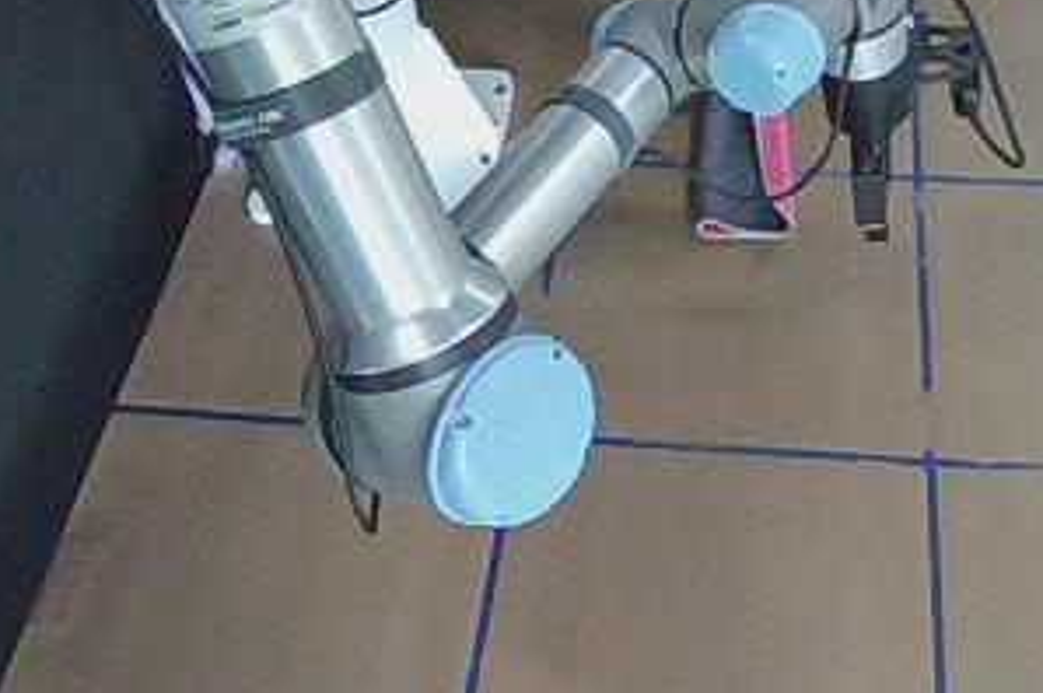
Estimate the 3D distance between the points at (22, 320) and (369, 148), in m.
0.750
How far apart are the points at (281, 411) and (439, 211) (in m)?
0.616
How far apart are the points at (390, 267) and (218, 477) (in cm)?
60.0
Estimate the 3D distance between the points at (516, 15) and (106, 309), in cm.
61.8
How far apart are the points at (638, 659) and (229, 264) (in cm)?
65.1
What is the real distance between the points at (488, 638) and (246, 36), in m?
0.608
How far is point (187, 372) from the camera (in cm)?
129.8
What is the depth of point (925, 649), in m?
1.123
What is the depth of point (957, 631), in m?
1.134
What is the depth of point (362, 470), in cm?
81.5
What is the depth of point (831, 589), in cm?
115.9
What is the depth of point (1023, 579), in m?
1.168
